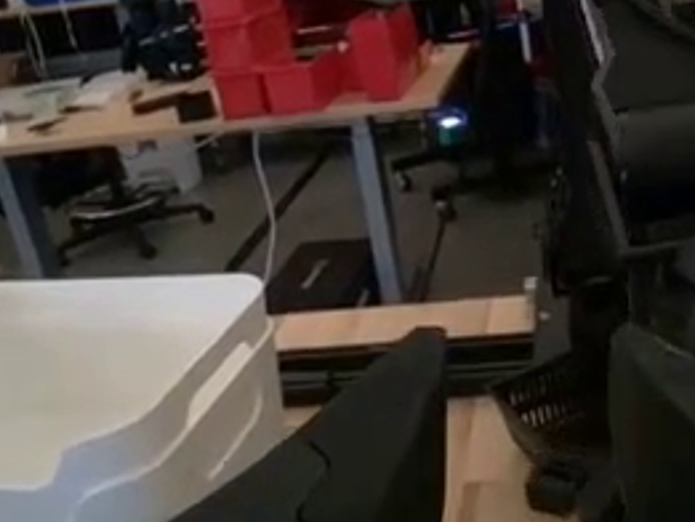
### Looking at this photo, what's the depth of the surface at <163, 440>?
34.0 cm

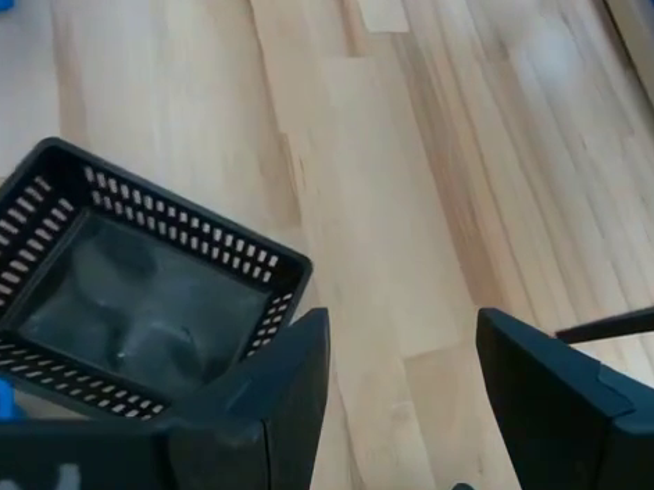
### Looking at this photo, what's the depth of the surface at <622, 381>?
6.5 cm

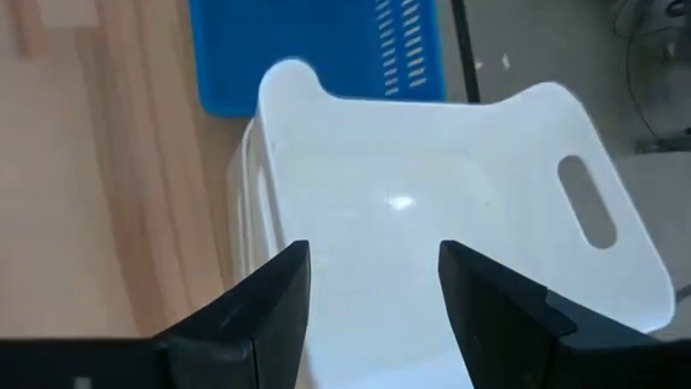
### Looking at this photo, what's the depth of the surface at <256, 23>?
40.9 cm

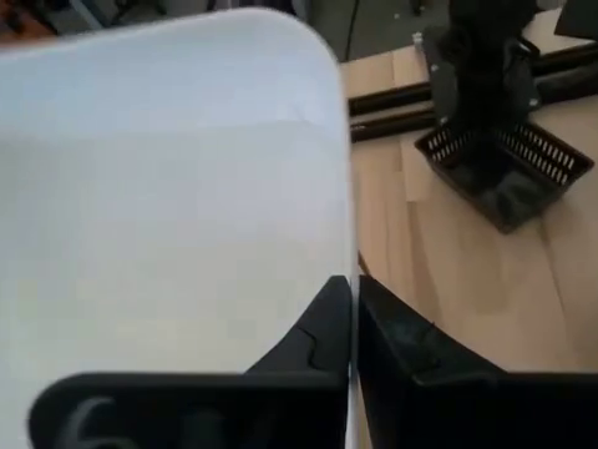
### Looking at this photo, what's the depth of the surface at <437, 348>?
6.5 cm

